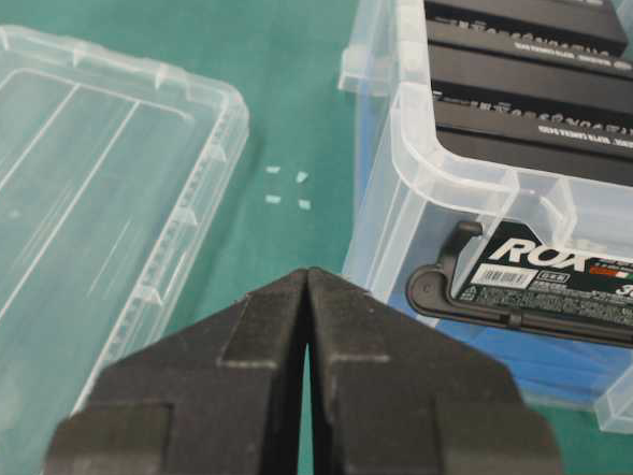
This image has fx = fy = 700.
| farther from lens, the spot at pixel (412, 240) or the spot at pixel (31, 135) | spot at pixel (31, 135) |
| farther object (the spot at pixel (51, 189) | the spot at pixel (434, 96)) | spot at pixel (51, 189) |
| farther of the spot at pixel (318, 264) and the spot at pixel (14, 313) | spot at pixel (318, 264) |
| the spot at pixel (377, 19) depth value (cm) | 48.6 |
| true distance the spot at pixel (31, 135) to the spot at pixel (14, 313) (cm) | 14.1 |
